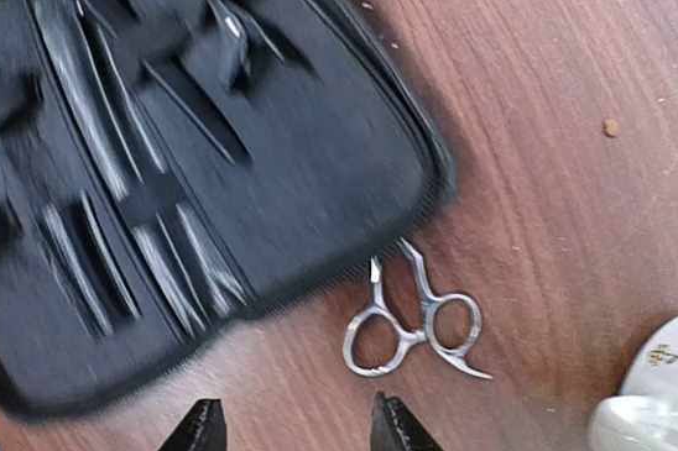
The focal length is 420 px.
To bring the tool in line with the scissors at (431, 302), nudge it right.
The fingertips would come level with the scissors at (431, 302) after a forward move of 7 cm.
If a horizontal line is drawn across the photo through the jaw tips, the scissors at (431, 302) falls above it.
